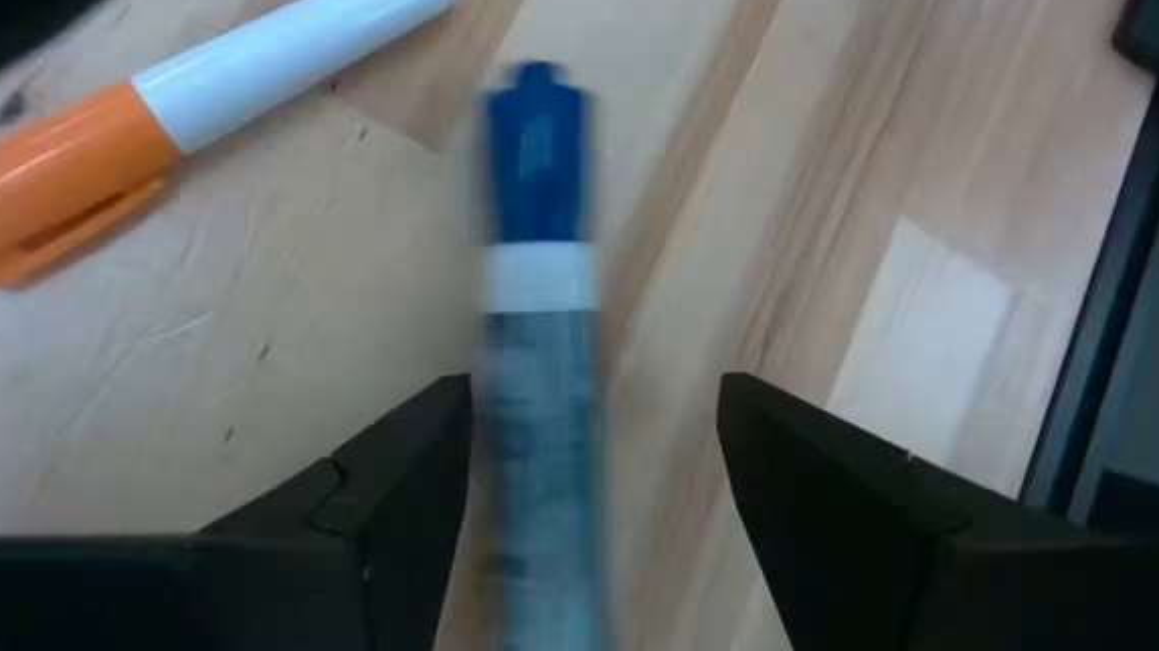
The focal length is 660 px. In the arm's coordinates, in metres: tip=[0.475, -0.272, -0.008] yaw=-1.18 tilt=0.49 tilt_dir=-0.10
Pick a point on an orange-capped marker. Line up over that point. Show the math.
Orange-capped marker: at (195, 108)
Spot straight below the gripper: (600, 407)
Gap right in the picture ≈ -0.060 m
Gap up in the picture ≈ 0.042 m
Picture right, in the arm's axes = (cos(yaw), sin(yaw)) = (cos(-1.18), sin(-1.18)) = (0.381, -0.925)
Picture up, in the arm's axes = (-sin(yaw), cos(yaw)) = (0.925, 0.381)
Move = gap right × picture right + gap up × picture up = -0.060 × (0.381, -0.925) + 0.042 × (0.925, 0.381) = (0.016, 0.072) m
Target = tip + move = (0.475, -0.272) + (0.016, 0.072) = (0.491, -0.200) m
Distance to move = √(0.016² + 0.072²) = 0.074 m
Lined up already (within 0.02 m)? 0.074 ≥ 0.02, so no
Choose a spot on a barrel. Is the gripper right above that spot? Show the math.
Barrel: at (545, 415)
Spot straight below the gripper: (600, 407)
Gap right in the picture ≈ -0.013 m
Gap up in the picture ≈ 0.001 m
Picture right, in the arm's axes = (cos(yaw), sin(yaw)) = (cos(-1.18), sin(-1.18)) = (0.381, -0.925)
Picture up, in the arm's axes = (-sin(yaw), cos(yaw)) = (0.925, 0.381)
Move = gap right × picture right + gap up × picture up = -0.013 × (0.381, -0.925) + 0.001 × (0.925, 0.381) = (-0.004, 0.012) m
Target = tip + move = (0.475, -0.272) + (-0.004, 0.012) = (0.471, -0.260) m
Distance to move = √((-0.004)² + 0.012²) = 0.013 m
Lined up (within 0.02 m)? 0.013 < 0.02, so yes
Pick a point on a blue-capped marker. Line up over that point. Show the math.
Blue-capped marker: at (541, 267)
Spot straight below the gripper: (600, 407)
Gap right in the picture ≈ -0.014 m
Gap up in the picture ≈ 0.022 m
Picture right, in the arm's axes = (cos(yaw), sin(yaw)) = (cos(-1.18), sin(-1.18)) = (0.381, -0.925)
Picture up, in the arm's axes = (-sin(yaw), cos(yaw)) = (0.925, 0.381)
Move = gap right × picture right + gap up × picture up = -0.014 × (0.381, -0.925) + 0.022 × (0.925, 0.381) = (0.015, 0.021) m
Target = tip + move = (0.475, -0.272) + (0.015, 0.021) = (0.490, -0.251) m
Distance to move = √(0.015² + 0.021²) = 0.026 m
Lined up already (within 0.02 m)? 0.026 ≥ 0.02, so no
